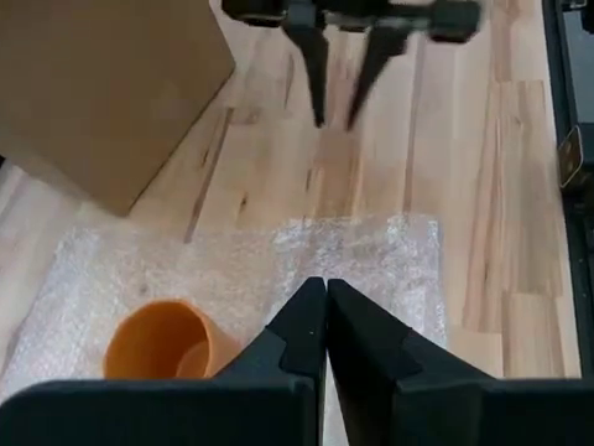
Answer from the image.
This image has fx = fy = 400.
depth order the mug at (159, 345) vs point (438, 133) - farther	point (438, 133)
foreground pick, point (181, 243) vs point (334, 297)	point (334, 297)
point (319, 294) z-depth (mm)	93
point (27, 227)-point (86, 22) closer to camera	point (86, 22)
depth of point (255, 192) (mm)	463
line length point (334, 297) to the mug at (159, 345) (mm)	292
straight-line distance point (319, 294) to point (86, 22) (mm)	375
